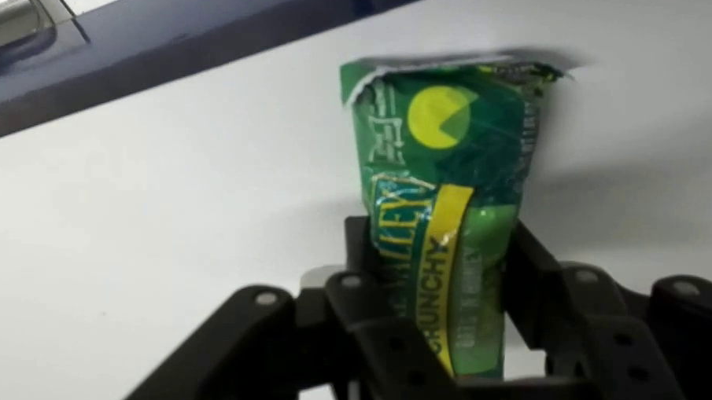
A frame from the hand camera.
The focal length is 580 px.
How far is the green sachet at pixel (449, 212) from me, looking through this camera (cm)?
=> Roughly 13.9 cm from the viewpoint.
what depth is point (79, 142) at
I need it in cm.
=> Maybe 16.2 cm.
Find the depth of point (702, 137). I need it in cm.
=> Estimated at 16.0 cm.
